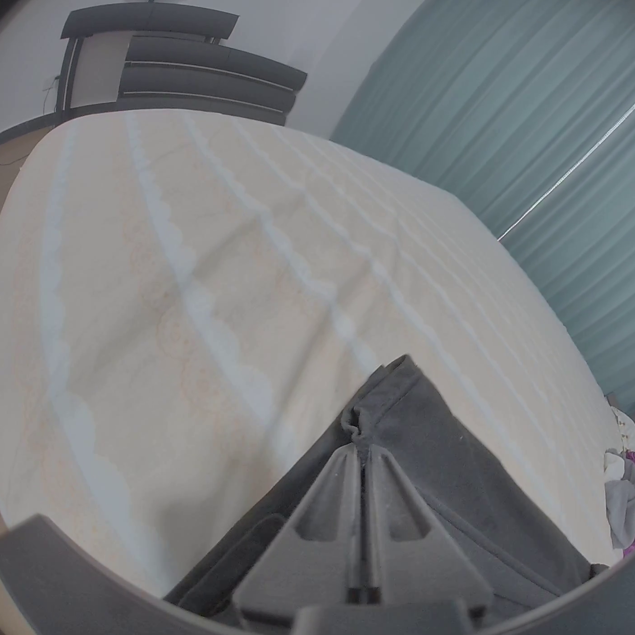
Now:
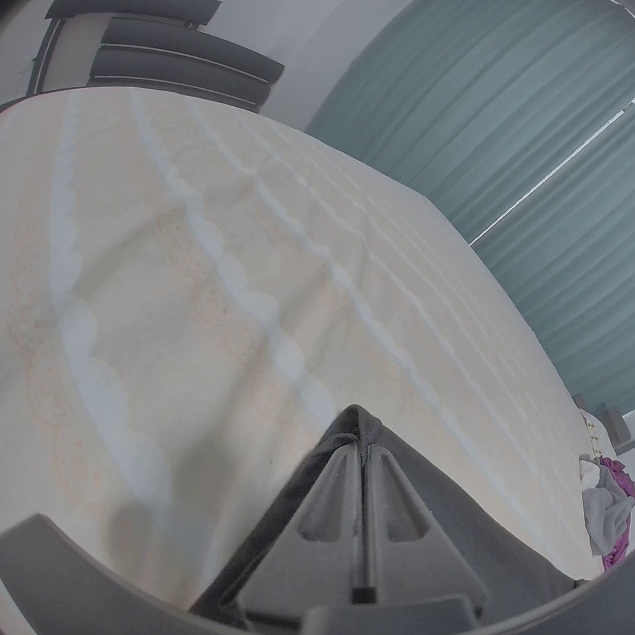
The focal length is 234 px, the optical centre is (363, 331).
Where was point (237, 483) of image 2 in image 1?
[312, 401]
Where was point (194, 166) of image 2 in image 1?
[256, 183]
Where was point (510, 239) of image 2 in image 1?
[540, 234]
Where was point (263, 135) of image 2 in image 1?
[303, 151]
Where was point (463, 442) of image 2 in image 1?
[481, 405]
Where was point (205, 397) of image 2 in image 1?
[291, 345]
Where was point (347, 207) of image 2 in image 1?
[380, 212]
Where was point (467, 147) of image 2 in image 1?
[492, 143]
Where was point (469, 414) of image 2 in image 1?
[487, 385]
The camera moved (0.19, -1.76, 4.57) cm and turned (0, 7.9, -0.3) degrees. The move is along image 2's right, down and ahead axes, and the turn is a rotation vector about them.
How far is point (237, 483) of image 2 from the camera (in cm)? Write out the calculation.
Match in image 1: (312, 401)
Lens distortion: too large to triangulate
Depth ≈ 6.8 cm
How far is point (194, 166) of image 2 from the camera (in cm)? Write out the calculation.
Match in image 1: (256, 183)
Lens distortion: too large to triangulate
Depth ≈ 13.7 cm
